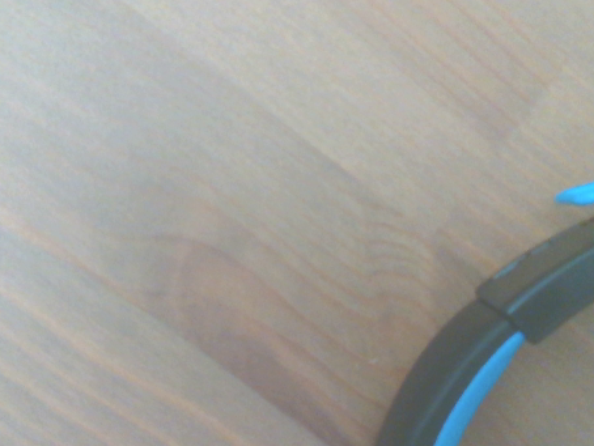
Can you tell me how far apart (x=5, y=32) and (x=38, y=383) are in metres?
0.072

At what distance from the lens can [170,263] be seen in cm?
16.2

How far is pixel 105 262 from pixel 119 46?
4.4 centimetres

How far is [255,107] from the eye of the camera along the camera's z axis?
0.535 feet

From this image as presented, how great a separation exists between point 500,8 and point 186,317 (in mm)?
90

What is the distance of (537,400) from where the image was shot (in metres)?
0.165

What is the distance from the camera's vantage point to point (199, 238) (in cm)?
16.2

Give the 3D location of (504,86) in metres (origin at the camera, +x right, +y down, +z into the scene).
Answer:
(0.042, -0.028, 0.166)

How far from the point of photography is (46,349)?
0.160m

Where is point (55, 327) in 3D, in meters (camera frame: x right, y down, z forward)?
(-0.049, 0.021, 0.160)

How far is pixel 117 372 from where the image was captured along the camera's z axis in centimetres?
16.1

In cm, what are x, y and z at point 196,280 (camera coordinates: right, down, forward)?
(-2.1, 1.2, 16.2)

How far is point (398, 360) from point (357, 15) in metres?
0.071

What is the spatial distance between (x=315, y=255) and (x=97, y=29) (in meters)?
0.064

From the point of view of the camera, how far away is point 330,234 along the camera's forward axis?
0.164 m

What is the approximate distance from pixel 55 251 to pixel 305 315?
0.053 meters

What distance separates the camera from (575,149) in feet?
0.546

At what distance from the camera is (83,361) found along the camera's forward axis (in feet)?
0.527
